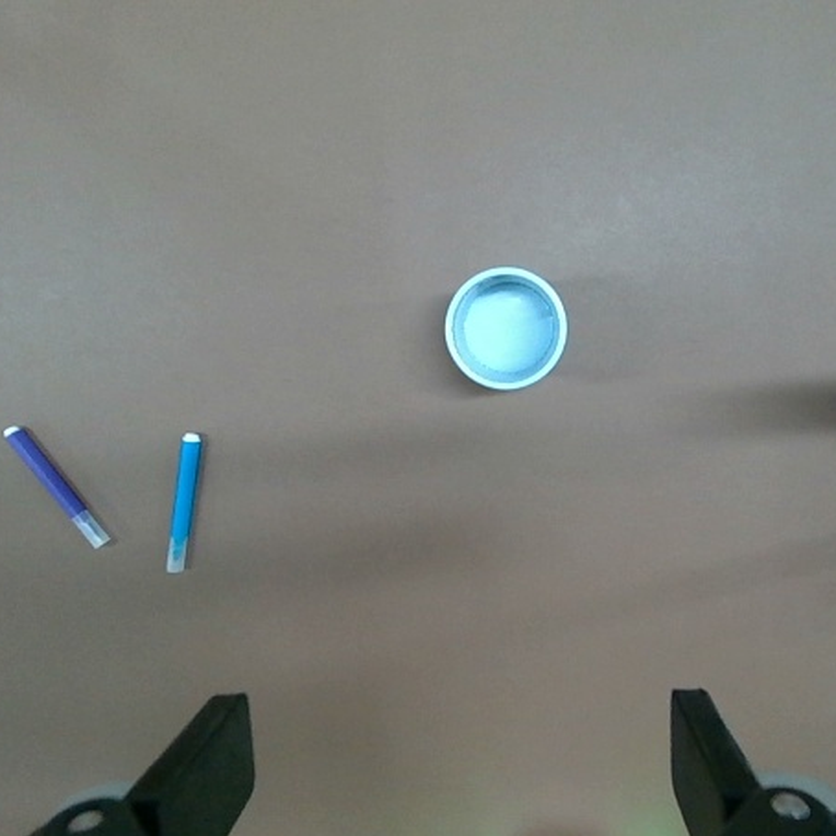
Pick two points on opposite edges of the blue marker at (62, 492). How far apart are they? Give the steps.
Real size ≈ 13.2 cm
Edges: (11, 428), (104, 544)
Size in pixels = sqrt((104 - 11)^2 + (544 - 428)^2) = 149 px
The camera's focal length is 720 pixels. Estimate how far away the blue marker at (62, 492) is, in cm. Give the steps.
Depth = focal length * real size / size in pixels = 720 * 13.2 / 149 = 63.8 cm
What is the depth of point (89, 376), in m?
0.639
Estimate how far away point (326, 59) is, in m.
0.586
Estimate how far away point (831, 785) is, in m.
0.703
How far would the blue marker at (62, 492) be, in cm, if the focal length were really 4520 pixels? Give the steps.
Depth = focal length * real size / size in pixels = 4520 * 13.2 / 149 = 400.4 cm
